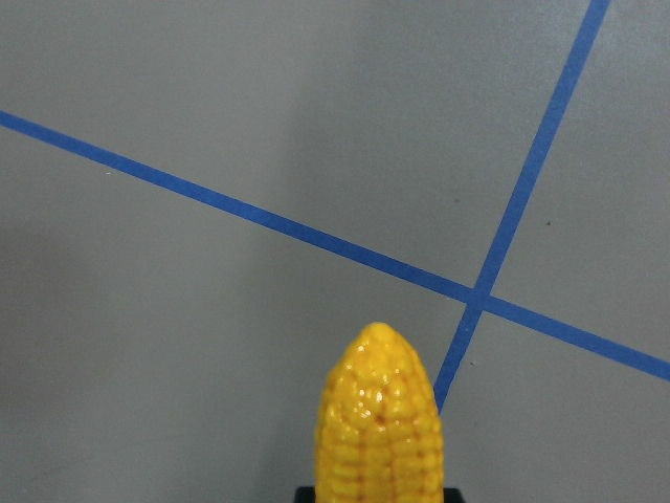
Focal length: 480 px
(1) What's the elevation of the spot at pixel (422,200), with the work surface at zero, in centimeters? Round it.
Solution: 0 cm
